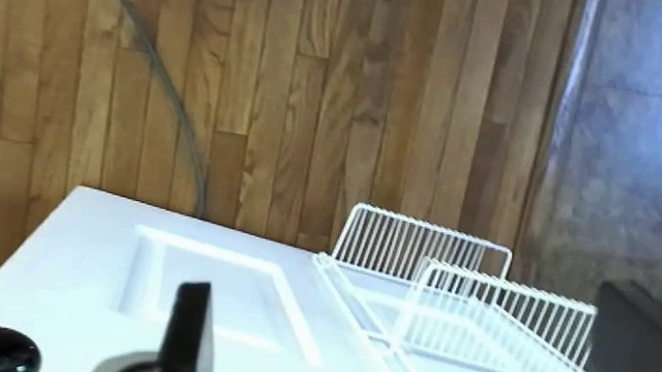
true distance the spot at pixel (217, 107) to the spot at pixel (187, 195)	0.5 feet
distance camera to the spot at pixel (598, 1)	4.2 feet
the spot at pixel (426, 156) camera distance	4.2 feet
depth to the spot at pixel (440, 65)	4.1 feet
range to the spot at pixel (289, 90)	4.0 feet
